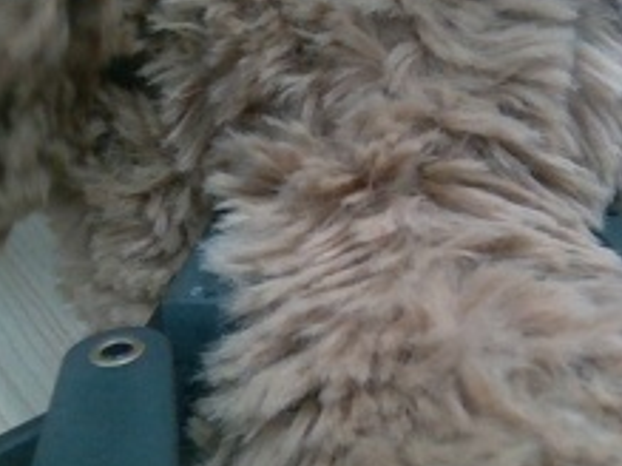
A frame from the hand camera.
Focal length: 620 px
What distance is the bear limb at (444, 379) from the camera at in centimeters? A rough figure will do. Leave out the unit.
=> 6
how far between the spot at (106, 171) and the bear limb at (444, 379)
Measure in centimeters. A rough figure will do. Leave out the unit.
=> 6
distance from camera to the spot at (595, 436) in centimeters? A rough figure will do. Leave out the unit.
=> 6
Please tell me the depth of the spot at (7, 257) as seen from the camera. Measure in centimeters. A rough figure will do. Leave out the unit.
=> 19
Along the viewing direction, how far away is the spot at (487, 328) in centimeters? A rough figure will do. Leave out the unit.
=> 7
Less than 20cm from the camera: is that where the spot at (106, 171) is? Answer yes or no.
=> yes
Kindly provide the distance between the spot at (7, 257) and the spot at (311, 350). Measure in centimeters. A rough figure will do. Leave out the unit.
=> 15
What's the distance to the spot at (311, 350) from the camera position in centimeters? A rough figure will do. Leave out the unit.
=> 7
